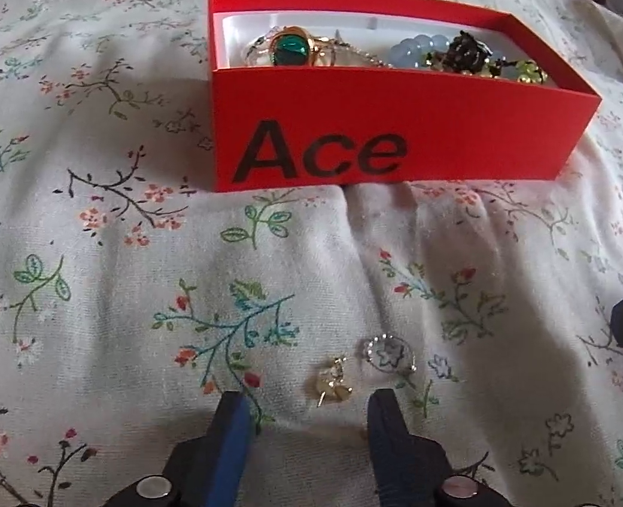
Euclidean distance the point at (389, 157) to the point at (58, 461) (cm): 17
Euclidean distance the point at (146, 72) to the point at (154, 97) (cm): 3
Euclidean distance the point at (164, 452) to the point at (314, 144) (cm): 12
viewer distance to the point at (389, 157) (cm): 18
camera range to the point at (314, 144) (cm): 17
the point at (164, 452) depth estimate (cm): 11
nearer the camera, the point at (58, 461) or the point at (154, 97): point at (58, 461)
